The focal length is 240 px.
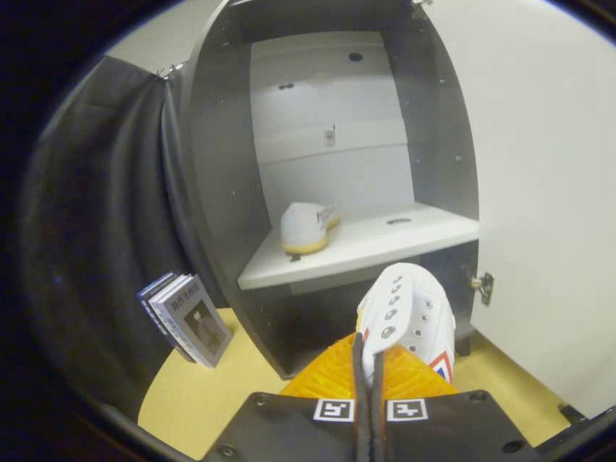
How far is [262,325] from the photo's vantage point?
31.6 centimetres

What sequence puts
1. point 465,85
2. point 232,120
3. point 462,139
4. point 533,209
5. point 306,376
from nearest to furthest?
point 306,376, point 533,209, point 465,85, point 462,139, point 232,120

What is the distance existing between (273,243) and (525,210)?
14.80 inches

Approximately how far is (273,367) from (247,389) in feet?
0.757

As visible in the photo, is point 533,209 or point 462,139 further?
point 462,139

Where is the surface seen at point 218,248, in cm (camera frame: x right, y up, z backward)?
(-10.3, -2.1, -25.6)

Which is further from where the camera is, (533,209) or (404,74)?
(404,74)

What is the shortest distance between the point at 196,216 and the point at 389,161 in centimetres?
43.3

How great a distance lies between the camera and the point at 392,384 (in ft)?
0.251

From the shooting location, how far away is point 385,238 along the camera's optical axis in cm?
31.2

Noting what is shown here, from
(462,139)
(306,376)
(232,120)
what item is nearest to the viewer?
(306,376)

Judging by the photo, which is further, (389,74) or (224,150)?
(389,74)

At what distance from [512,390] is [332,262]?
0.436m

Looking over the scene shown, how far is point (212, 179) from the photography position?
0.872 ft

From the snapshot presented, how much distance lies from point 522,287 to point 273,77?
2.195 feet

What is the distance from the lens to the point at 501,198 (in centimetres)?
20.8

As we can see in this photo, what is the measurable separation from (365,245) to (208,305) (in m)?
0.520

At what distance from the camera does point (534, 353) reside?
0.154m

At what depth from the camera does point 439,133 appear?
1.094 ft

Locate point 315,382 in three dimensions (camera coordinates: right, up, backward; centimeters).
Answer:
(-0.2, -7.6, -8.5)

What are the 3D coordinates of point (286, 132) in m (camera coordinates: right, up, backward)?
(-0.061, 0.248, -0.490)

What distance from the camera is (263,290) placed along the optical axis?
0.374m

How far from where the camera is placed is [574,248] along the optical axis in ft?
0.358
